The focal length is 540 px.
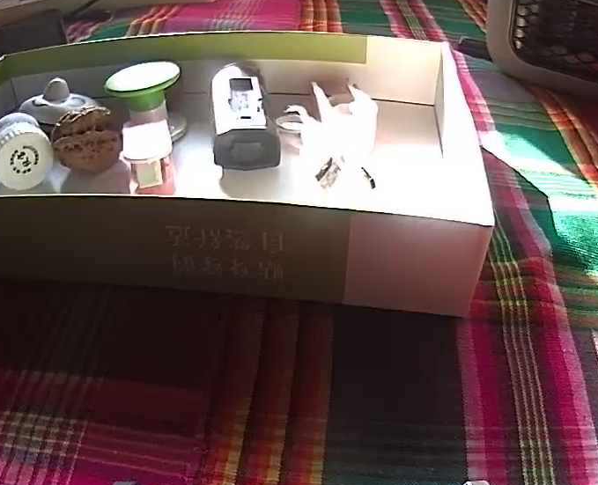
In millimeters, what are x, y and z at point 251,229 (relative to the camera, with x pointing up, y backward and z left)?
(4, -146, 13)

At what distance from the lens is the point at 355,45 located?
25.2 centimetres

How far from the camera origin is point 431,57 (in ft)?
0.820

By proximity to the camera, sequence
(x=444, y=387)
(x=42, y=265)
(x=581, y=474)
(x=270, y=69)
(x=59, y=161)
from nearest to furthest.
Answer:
(x=581, y=474) → (x=444, y=387) → (x=42, y=265) → (x=59, y=161) → (x=270, y=69)

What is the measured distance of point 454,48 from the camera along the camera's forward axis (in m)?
0.354

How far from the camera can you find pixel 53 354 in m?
0.150

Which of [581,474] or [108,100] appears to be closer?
[581,474]

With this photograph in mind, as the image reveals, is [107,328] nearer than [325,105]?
Yes

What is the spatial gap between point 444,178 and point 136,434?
15.2 centimetres

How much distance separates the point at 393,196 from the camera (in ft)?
0.671

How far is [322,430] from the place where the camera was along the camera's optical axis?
0.430ft

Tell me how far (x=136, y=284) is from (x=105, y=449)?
0.057m

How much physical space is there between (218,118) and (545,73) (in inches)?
7.90

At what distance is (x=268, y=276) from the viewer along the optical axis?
15.7cm

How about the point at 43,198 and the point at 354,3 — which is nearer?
the point at 43,198

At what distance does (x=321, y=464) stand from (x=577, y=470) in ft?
0.224

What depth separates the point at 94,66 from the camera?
27.2 centimetres

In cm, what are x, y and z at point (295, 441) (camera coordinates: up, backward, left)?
(-4.9, -12.9, 0.1)

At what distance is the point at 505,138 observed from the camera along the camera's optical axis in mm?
250

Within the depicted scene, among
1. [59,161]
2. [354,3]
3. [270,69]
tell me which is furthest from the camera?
[354,3]

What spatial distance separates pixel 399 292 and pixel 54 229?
0.347 feet

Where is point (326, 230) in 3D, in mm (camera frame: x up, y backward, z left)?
(3, -143, -7)

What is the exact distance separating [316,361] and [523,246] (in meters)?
0.092
